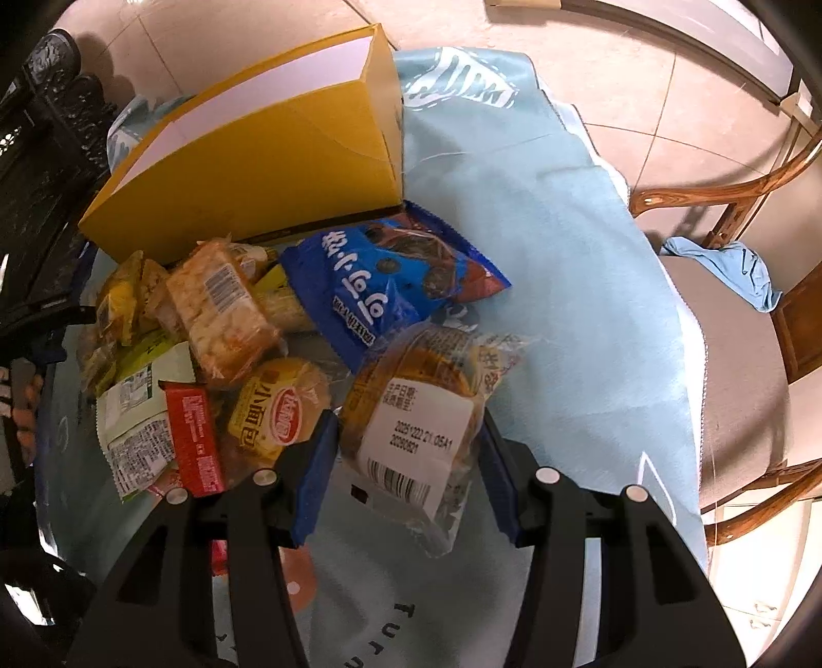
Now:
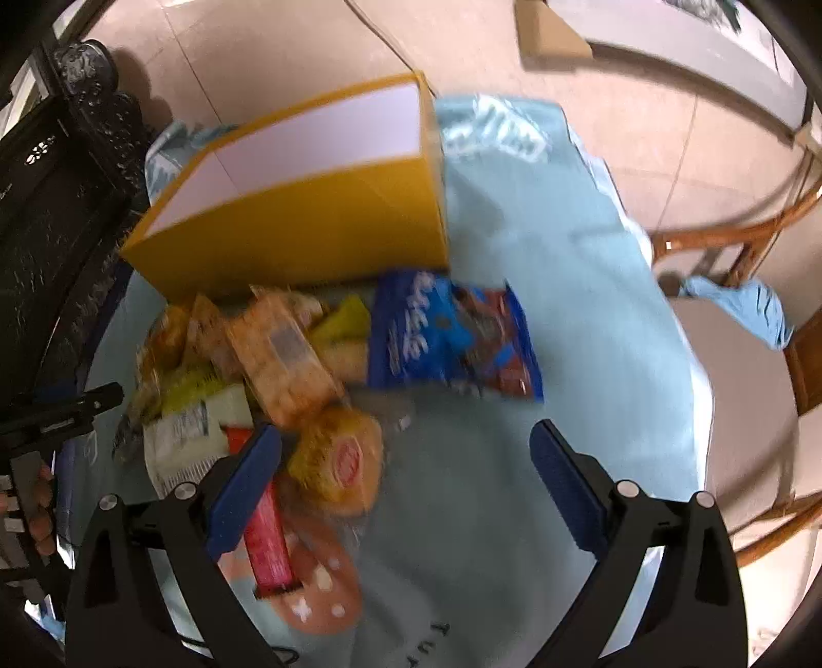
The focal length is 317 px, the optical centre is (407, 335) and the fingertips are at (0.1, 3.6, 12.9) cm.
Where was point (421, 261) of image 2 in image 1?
[371, 201]
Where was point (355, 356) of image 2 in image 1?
[297, 299]
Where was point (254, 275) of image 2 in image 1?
[201, 231]
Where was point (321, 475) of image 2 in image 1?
[259, 430]
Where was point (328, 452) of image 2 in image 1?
[266, 405]
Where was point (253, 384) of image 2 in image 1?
[189, 336]
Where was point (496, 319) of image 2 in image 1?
[446, 246]
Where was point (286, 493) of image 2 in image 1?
[234, 457]
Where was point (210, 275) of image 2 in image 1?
[158, 236]
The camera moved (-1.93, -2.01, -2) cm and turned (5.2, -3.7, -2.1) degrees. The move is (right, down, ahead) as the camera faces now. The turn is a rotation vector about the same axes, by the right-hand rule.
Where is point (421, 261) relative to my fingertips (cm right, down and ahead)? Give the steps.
In image 1: (371, 201)
Lens distortion: too large to triangulate
Depth by eye ≈ 23.4 cm
Right of the camera = (x − centre x) × depth ÷ focal length = (421 − 407) × 23.4 ÷ 317 = 1.0 cm
Down from the camera = (y − centre y) × depth ÷ focal length = (261 − 335) × 23.4 ÷ 317 = -5.5 cm
From the fingertips = (right, down, depth) − fingertips = (1.0, -5.5, 23.4) − (0.1, 3.6, 12.9) = (0.9, -9.1, 10.5) cm
Between the fingers? no
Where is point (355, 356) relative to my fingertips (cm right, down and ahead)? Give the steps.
In image 1: (297, 299)
Lens distortion: too large to triangulate
Depth by eye ≈ 20.8 cm
Right of the camera = (x − centre x) × depth ÷ focal length = (355 − 407) × 20.8 ÷ 317 = -3.4 cm
Down from the camera = (y − centre y) × depth ÷ focal length = (356 − 335) × 20.8 ÷ 317 = 1.4 cm
From the fingertips = (right, down, depth) − fingertips = (-3.4, 1.4, 20.8) − (0.1, 3.6, 12.9) = (-3.5, -2.2, 7.9) cm
Between the fingers? no
